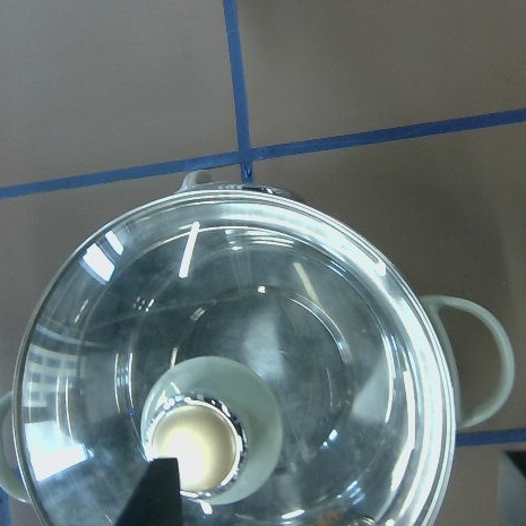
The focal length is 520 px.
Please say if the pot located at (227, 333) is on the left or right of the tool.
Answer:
Left, I think.
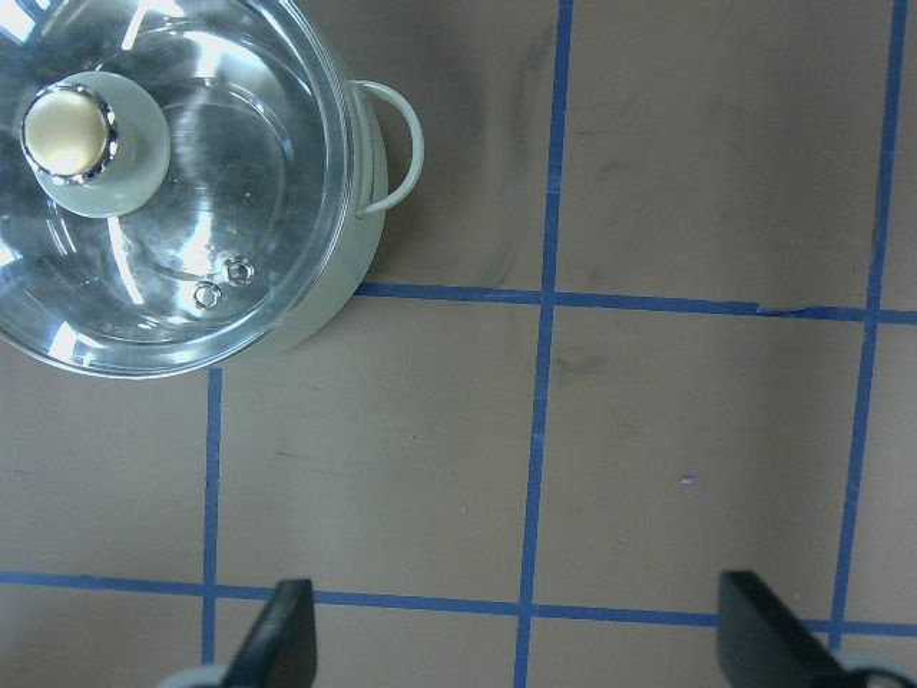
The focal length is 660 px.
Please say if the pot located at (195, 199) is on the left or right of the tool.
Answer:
Left, I think.
